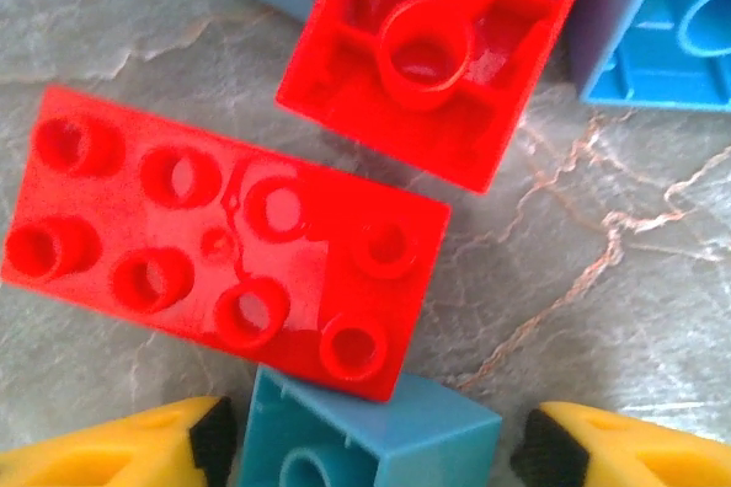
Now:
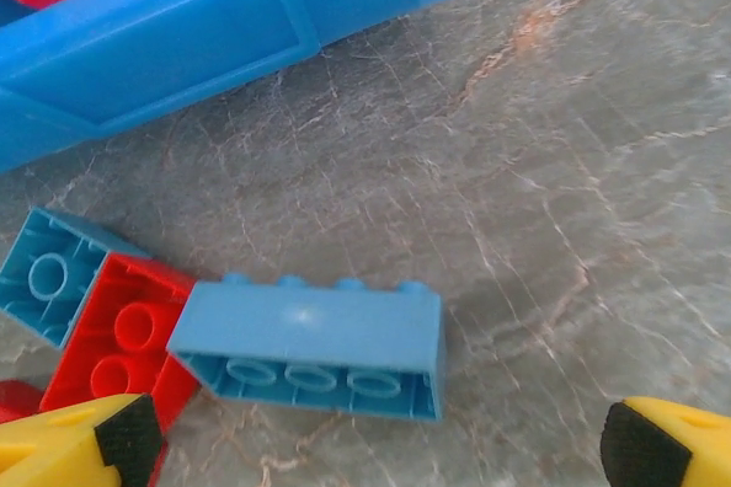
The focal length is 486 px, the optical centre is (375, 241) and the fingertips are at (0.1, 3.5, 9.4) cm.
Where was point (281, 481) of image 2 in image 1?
[639, 249]
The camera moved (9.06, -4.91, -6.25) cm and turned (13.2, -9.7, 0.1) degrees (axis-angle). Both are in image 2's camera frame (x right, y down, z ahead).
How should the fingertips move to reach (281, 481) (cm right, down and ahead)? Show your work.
In image 1: (639, 249)
Lens distortion: small
With the camera's turn undone = (639, 249) rotated by (-13.2, 9.7, -0.1) degrees = (770, 371)
Disparity in x = 770 − 281 = 489 px
Pixels from centre = 770 − 375 = 395 px
Depth = (focal length × move right − pixels from centre × move ahead) / disparity = (486 × 9.06 − 395 × (-6.25)) / 489 = (4403.16 − (-2468.75)) / 489 = 6871.91 / 489 = 14.1 cm
Right of the camera = (x − centre x) × depth / focal length = (281 − 375) × 14.1 / 486 = -2.7 cm
Down from the camera = (y − centre y) × depth / focal length = (481 − 241) × 14.1 / 486 = 7.0 cm
From the fingertips = (right, down, depth) − fingertips = (-2.7, 7.0, 14.1) − (0.1, 3.5, 9.4) = (-2.8, 3.5, 4.7) cm
Between the fingers? no
